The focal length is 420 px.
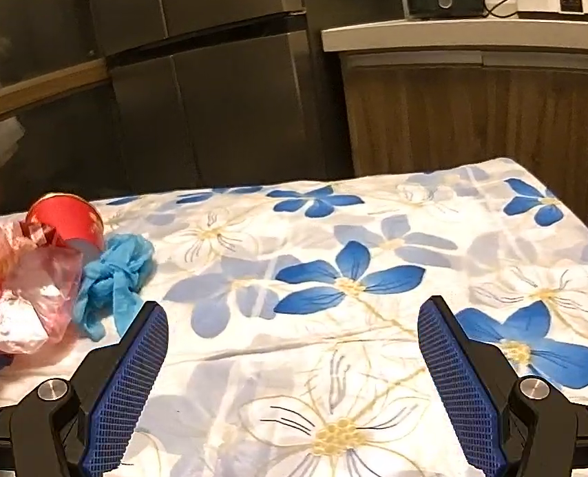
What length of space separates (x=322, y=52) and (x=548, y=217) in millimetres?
670

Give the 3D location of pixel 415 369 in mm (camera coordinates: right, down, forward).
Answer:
(63, 69, 205)

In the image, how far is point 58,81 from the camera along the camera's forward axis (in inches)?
41.95

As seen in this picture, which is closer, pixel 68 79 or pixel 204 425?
pixel 204 425

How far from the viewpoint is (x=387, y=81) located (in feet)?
2.722

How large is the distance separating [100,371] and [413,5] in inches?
46.18

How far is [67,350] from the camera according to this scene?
0.821 ft

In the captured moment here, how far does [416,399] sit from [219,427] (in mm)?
96

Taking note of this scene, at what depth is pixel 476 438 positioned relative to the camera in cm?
7.4

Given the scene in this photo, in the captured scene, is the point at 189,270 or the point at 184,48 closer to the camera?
the point at 189,270

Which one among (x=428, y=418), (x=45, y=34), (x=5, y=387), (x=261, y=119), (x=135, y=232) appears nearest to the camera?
(x=428, y=418)

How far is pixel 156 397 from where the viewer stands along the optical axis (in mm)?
212

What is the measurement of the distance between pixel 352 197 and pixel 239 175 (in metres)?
0.623

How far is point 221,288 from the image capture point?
299 mm

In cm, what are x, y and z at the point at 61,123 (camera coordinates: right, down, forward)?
(-75.2, -35.6, 116.6)

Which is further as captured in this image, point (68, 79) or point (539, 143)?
point (68, 79)

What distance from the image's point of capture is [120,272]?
0.291 meters

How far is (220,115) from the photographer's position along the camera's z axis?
95.6 centimetres

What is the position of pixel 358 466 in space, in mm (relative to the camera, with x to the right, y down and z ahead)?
(28, 100, 162)

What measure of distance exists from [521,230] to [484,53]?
0.525 meters

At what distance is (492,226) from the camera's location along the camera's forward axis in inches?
13.61

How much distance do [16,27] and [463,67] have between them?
124.2 cm

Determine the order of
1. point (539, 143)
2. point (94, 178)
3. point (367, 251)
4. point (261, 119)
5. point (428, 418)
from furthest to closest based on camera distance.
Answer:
point (94, 178)
point (261, 119)
point (539, 143)
point (367, 251)
point (428, 418)
